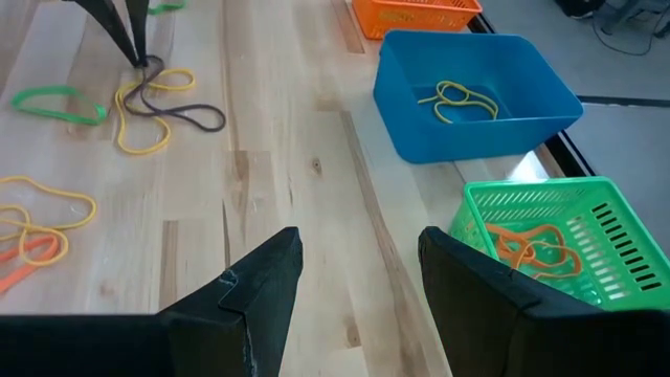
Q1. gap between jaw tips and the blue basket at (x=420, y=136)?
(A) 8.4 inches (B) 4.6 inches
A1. A

